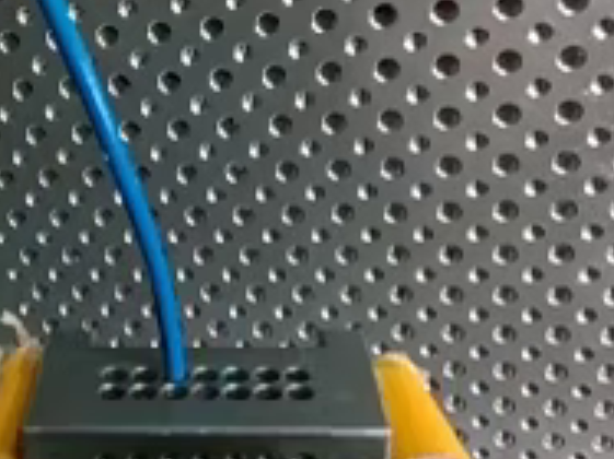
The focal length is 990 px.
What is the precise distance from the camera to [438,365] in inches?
17.02

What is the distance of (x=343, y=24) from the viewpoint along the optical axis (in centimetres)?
34.9

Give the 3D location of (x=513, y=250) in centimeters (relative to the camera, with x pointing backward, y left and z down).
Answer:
(-39.7, -8.0, 0.8)

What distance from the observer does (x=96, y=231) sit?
0.414 metres

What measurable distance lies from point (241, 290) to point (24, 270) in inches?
3.91

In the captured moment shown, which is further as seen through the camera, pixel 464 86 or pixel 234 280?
pixel 234 280

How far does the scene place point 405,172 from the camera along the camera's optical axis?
1.247 feet

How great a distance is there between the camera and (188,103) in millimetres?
374

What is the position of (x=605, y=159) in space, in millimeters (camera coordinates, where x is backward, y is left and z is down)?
(-367, -105, -25)

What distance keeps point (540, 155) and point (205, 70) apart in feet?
0.410

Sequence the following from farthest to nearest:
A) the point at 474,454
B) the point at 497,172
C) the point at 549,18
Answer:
the point at 474,454 → the point at 497,172 → the point at 549,18

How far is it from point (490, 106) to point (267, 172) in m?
0.087

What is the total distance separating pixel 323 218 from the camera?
396 millimetres

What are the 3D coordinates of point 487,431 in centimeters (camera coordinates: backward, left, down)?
(-45.1, -7.9, 9.0)

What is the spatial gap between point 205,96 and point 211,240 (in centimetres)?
6.7

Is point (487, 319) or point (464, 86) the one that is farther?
point (487, 319)

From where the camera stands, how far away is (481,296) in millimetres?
409

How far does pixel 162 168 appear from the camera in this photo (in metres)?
0.392

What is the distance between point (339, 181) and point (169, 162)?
0.068 meters

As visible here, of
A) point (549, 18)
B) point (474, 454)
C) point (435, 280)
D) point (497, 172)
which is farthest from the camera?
point (474, 454)

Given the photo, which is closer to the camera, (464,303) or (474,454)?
(464,303)

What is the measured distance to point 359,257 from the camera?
40.5cm

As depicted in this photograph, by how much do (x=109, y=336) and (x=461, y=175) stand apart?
178mm
